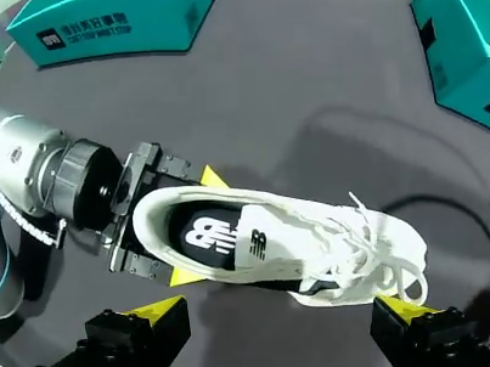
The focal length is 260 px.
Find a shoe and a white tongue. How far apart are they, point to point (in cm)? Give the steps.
Shoe: pixel (332, 255), depth ≈ 20.2 cm
White tongue: pixel (270, 235), depth ≈ 19.4 cm
Difference in the image plane ≈ 5.3 cm
Depth difference = 20.2 − 19.4 = 0.8 cm
Distance = √(difference in the image plane² + depth difference²) = √(5.3² + 0.8²) = 5.4 cm
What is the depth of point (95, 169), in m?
0.156
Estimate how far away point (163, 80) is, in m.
0.307
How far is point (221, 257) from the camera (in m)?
0.239
